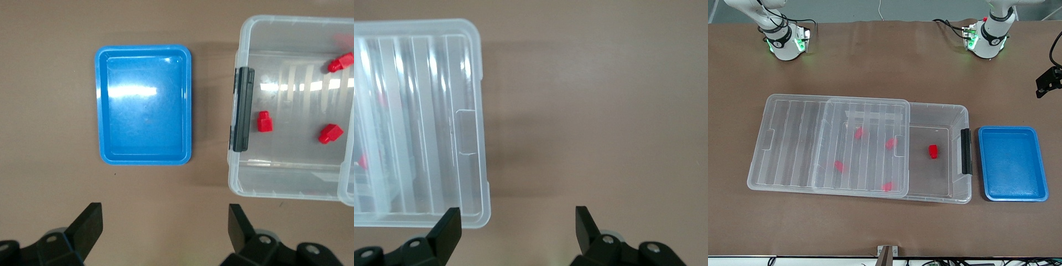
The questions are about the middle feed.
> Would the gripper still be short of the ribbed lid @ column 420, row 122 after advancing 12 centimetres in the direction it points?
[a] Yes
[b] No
a
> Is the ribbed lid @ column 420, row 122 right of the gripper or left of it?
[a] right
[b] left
b
